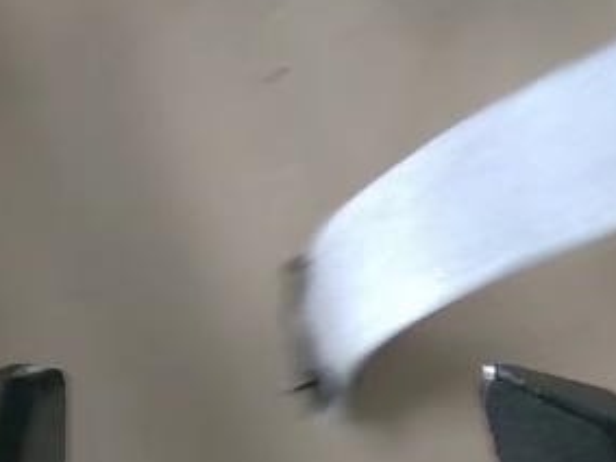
From where the picture was taken, the spot at pixel (183,388) is about 6.2 inches away.
From the viewpoint of this photo, the white strap at (516,205) is 4.6 inches away.
Checking the spot at pixel (27,432) against the spot at pixel (101,253), the farther from the camera turns out to be the spot at pixel (101,253).
The front-to-back separation from the spot at pixel (349,441) back to the spot at pixel (66,157) is 1.5 inches.
The camera sees the spot at pixel (153,380) at a depth of 6.3 inches.
The photo places the spot at pixel (207,434) at a depth of 6.0 inches.
